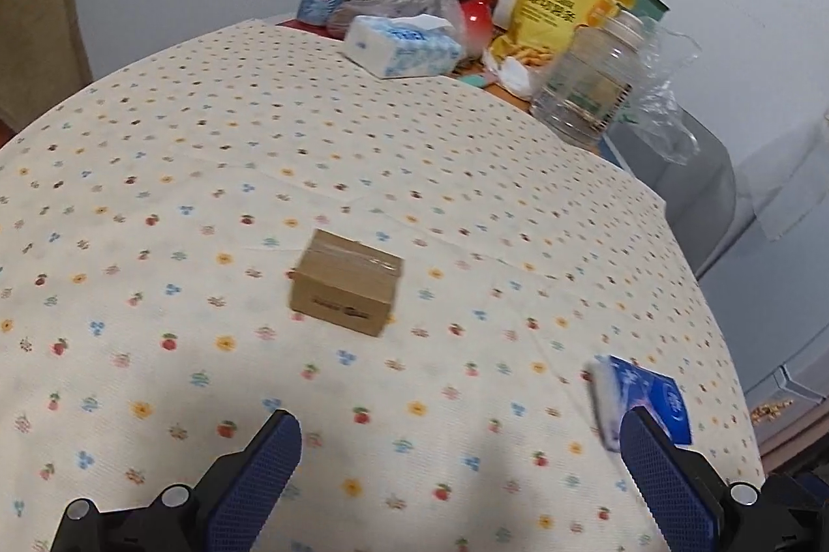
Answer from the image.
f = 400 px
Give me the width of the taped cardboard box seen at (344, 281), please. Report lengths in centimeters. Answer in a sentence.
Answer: The span of the taped cardboard box seen at (344, 281) from edge to edge is 4.6 cm.
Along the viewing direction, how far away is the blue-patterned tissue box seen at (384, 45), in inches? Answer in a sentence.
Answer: Looking through the camera, the blue-patterned tissue box seen at (384, 45) is about 15.5 in away.
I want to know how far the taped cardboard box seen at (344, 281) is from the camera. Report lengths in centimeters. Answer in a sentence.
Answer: The camera is separated from the taped cardboard box seen at (344, 281) by 16.9 cm.
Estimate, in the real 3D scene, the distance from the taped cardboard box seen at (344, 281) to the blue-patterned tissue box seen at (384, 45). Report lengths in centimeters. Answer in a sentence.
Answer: The taped cardboard box seen at (344, 281) and the blue-patterned tissue box seen at (384, 45) are 36.6 cm apart.
